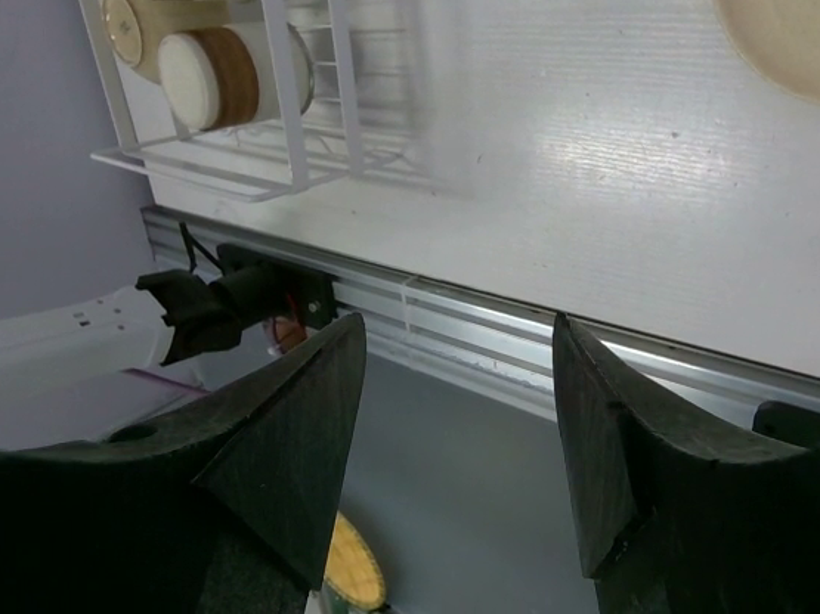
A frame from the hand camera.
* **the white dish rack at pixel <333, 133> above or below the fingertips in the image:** above
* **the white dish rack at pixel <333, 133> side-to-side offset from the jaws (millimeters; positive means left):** 126
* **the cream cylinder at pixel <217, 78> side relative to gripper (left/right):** left
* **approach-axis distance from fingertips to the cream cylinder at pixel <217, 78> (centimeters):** 25.7
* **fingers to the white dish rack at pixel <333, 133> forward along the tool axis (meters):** 0.337
